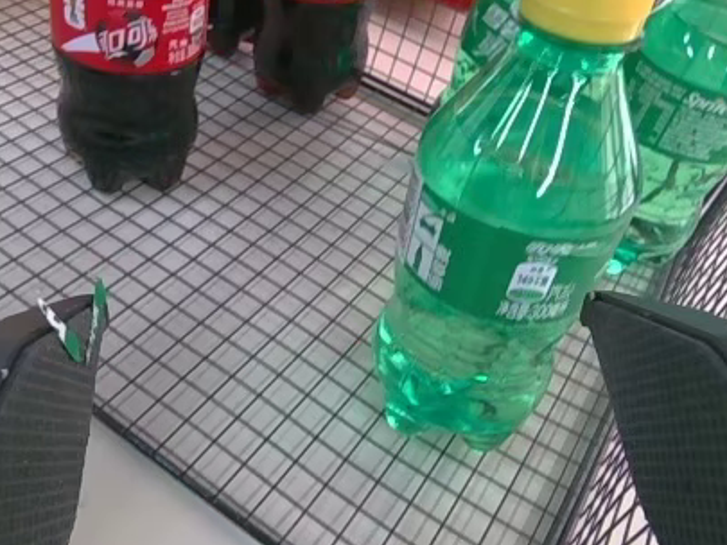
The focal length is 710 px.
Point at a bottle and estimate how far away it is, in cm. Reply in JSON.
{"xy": [526, 169], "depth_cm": 17.7}
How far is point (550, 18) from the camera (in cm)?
16.4
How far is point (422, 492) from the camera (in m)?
0.243
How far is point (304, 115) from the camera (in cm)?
39.9
